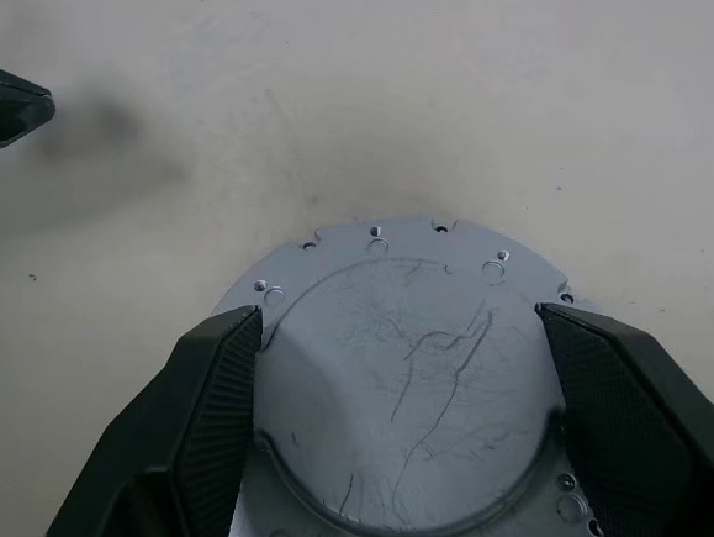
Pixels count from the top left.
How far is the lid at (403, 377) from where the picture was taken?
Around 0.091 m.

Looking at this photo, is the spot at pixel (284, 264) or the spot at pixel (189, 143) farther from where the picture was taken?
The spot at pixel (189, 143).

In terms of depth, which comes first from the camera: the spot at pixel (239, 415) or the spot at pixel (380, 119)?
The spot at pixel (239, 415).

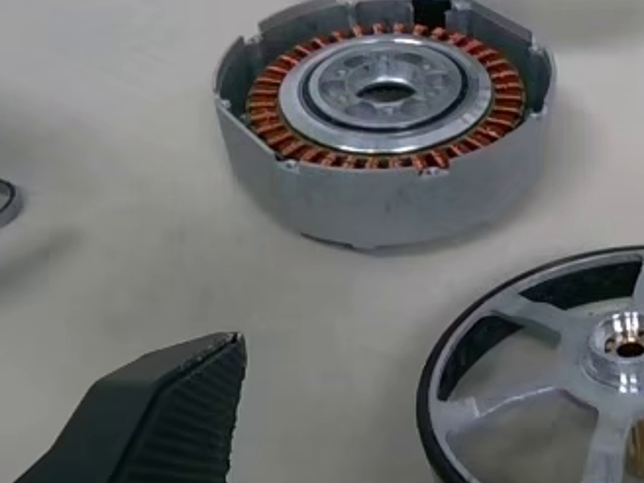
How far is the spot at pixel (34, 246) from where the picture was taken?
Around 0.217 m.

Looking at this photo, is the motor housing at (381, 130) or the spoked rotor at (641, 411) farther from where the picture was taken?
The motor housing.

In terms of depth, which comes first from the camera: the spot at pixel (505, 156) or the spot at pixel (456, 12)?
The spot at pixel (505, 156).

